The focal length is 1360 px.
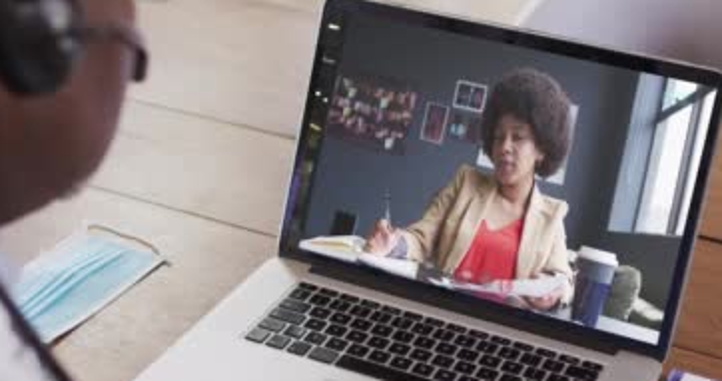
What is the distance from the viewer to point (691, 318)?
1164mm

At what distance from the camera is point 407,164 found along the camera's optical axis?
116cm

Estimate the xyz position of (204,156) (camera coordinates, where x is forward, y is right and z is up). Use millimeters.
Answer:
(1399, -160, 35)

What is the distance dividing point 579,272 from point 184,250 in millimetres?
359

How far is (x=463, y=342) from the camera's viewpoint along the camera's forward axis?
43.3 inches

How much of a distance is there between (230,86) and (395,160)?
43cm

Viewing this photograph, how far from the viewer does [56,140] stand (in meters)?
0.71

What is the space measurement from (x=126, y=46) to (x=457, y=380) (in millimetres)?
442

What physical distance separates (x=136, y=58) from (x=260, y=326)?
1.32ft

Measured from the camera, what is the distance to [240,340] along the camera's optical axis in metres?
1.09

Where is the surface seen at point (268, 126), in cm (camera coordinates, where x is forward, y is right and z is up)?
(146, -10, 7)

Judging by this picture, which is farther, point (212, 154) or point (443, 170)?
point (212, 154)

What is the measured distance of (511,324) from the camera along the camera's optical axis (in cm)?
112

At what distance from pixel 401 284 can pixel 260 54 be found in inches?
21.4

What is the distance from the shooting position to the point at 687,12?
6.14 feet

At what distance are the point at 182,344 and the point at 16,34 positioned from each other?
1.66 feet

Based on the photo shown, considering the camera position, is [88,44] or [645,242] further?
[645,242]

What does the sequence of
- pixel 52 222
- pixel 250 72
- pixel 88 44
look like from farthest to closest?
pixel 250 72, pixel 52 222, pixel 88 44

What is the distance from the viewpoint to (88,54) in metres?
0.71

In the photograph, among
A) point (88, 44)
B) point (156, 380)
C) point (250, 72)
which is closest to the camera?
point (88, 44)

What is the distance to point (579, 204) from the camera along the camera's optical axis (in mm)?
1111

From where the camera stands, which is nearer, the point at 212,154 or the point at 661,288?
the point at 661,288

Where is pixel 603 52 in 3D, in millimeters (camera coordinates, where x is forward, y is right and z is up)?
(1122, 199, 113)
